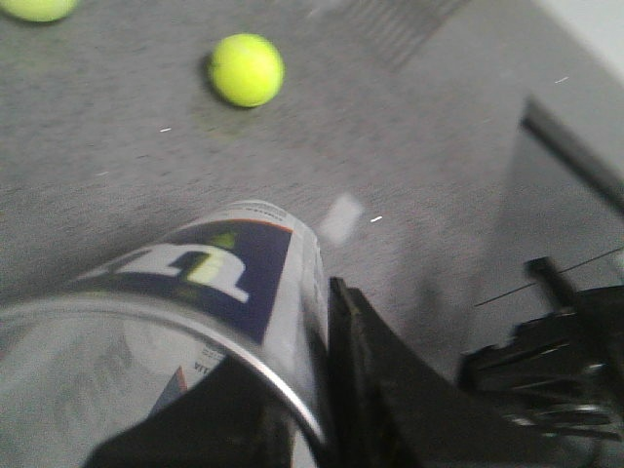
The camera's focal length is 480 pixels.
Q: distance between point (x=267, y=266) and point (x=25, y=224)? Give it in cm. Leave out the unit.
25.6
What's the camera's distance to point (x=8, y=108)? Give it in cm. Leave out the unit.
33.9
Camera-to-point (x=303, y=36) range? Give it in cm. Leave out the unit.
55.9
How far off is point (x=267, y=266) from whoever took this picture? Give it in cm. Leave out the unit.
12.7
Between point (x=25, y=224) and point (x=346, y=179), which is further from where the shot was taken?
point (x=346, y=179)
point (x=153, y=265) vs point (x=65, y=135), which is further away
point (x=65, y=135)
